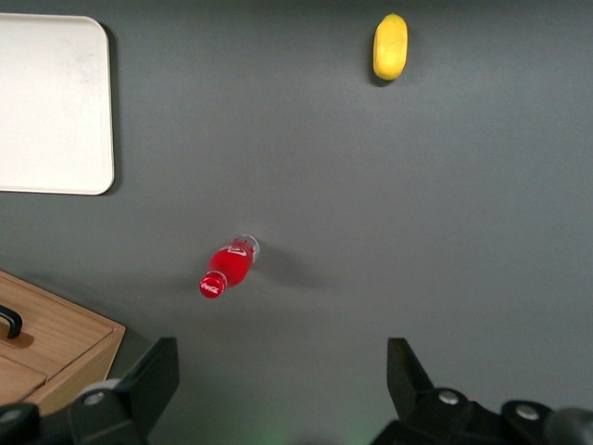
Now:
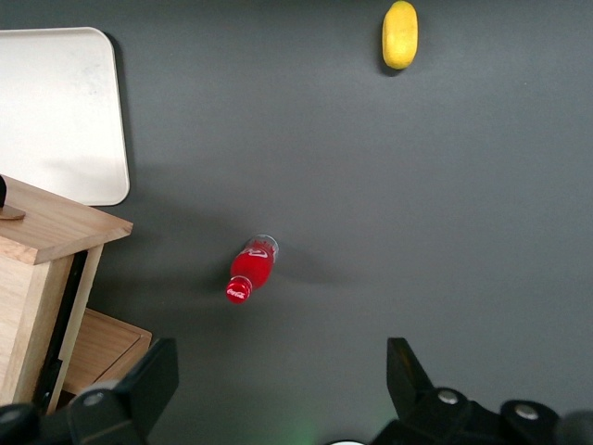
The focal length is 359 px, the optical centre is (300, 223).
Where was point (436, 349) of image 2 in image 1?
hidden
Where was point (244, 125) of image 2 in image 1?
[232, 124]
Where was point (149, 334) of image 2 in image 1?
[122, 328]
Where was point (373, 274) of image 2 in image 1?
[352, 281]
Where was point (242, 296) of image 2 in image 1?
[216, 291]
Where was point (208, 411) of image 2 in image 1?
[177, 411]
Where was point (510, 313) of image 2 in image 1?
[485, 328]
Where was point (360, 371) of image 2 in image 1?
[334, 378]
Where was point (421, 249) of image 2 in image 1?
[400, 259]
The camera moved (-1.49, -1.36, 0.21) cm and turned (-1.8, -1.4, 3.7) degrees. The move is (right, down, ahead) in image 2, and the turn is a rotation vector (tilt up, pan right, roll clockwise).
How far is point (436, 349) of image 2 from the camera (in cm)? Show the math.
Match in image 1: hidden, so can't triangulate
Depth by eye ≈ 62.1 cm
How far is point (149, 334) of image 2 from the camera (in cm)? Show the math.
Match in image 1: (122, 328)
Lens distortion: small
Corrected for the turn = (122, 328) rotated by (1.8, 1.4, -3.7) degrees = (141, 325)
Parallax in y = 325 - 334 = -9 px, too small to triangulate
Depth by eye ≈ 63.3 cm
